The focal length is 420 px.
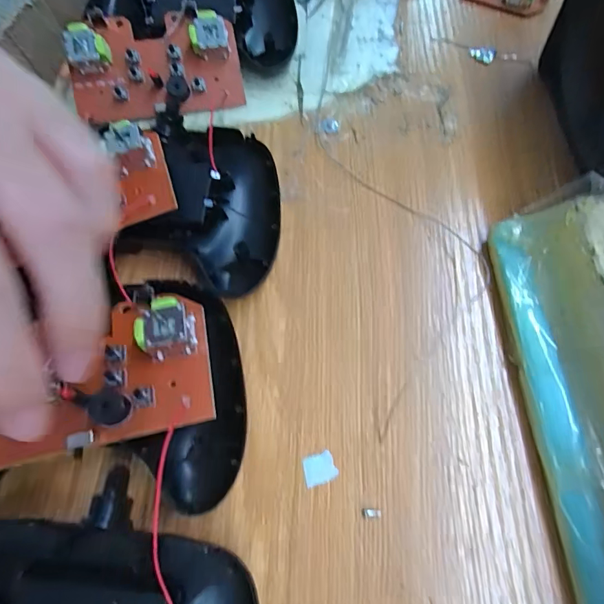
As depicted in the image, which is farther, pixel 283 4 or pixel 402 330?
pixel 283 4

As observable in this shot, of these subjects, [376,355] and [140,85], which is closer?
[376,355]

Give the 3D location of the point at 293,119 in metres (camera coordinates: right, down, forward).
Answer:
(-0.004, -0.106, 0.244)

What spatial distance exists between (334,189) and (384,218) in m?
0.03

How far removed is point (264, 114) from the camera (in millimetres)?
250

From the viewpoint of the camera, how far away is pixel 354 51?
261mm

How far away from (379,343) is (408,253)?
0.05m

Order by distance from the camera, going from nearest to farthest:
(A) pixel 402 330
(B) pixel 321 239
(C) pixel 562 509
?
1. (C) pixel 562 509
2. (A) pixel 402 330
3. (B) pixel 321 239

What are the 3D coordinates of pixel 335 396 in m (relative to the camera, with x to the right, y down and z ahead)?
(0.015, 0.040, 0.183)

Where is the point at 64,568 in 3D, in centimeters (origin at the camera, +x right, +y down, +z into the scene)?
(-8.0, 9.1, 15.4)

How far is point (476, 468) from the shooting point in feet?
0.55

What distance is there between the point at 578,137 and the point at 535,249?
114 mm

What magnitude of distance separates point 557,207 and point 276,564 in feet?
0.60

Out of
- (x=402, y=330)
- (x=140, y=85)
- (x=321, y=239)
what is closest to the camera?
(x=402, y=330)

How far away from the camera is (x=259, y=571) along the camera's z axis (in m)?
0.16

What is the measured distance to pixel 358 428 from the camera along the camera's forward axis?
0.18 metres

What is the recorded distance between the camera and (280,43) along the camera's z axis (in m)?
0.26

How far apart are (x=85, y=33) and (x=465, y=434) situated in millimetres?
272

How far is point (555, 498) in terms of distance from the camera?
15.2 cm

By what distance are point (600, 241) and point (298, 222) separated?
0.442ft

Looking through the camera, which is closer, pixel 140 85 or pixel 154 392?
pixel 154 392

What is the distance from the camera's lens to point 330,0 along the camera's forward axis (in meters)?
0.28

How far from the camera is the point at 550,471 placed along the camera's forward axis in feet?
0.51
